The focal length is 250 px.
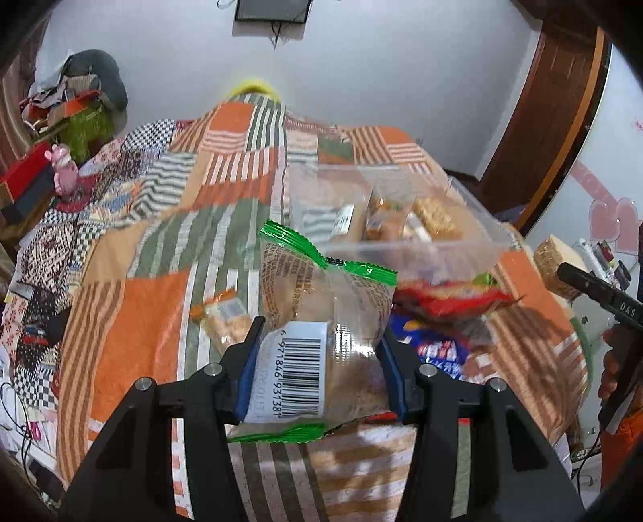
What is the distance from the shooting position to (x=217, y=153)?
1.712 ft

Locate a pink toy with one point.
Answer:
(62, 170)

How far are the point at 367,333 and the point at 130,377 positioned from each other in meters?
0.223

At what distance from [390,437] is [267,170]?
1.701 ft

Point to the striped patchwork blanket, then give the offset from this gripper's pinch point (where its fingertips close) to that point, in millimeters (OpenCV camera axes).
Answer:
(128, 321), offset (-216, 34, 75)

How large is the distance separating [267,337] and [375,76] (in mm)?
1707

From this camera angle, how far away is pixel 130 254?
262 mm

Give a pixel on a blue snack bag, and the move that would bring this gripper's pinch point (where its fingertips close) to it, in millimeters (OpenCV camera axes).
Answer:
(438, 349), offset (84, 30, 26)

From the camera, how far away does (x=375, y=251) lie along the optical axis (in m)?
0.203

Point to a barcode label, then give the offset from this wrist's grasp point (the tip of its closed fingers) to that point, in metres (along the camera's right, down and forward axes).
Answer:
(317, 321), offset (-0.002, -0.009, -0.032)

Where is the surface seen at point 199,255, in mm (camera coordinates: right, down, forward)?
(-138, -5, 252)

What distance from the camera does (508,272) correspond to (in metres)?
0.299

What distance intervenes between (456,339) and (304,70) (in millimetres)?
1569

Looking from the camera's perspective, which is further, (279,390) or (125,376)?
(125,376)

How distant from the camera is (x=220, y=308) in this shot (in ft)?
0.676

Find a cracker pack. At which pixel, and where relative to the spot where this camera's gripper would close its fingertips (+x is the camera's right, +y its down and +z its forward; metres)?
[225, 317], offset (-0.085, 0.016, 0.070)

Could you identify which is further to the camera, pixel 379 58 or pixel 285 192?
pixel 379 58

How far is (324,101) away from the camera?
1.346m

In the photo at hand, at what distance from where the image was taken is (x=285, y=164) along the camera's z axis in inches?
20.51

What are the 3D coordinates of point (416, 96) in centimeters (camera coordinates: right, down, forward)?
(66.2, -115.7, 137.4)

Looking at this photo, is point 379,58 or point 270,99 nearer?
point 270,99

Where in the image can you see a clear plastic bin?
[398,225]

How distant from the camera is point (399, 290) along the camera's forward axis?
220mm
